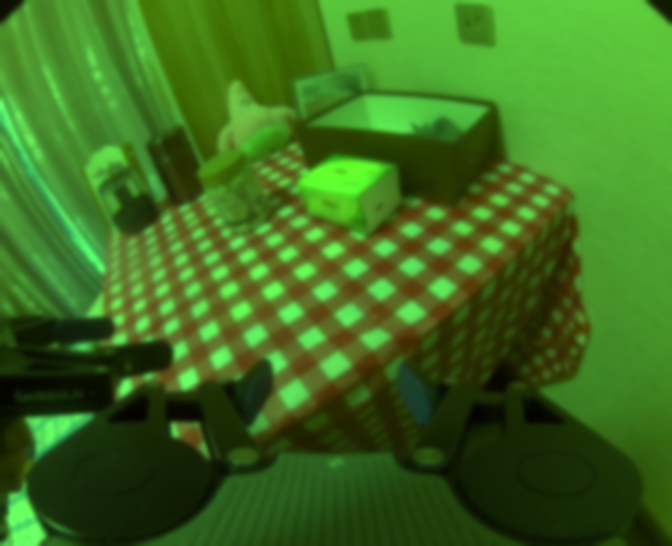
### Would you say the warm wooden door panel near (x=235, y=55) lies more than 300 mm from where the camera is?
Yes.

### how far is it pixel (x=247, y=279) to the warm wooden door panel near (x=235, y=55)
699 mm.

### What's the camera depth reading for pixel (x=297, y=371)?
344 mm.

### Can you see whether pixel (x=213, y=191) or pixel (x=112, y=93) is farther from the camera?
Pixel (x=112, y=93).

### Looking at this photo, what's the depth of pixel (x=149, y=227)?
696 mm.

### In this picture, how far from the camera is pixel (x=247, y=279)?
479 mm.

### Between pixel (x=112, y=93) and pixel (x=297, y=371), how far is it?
1667 mm.

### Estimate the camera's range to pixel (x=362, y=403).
341 mm.

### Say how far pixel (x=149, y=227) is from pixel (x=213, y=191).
328 mm.

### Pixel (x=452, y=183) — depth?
445 mm.

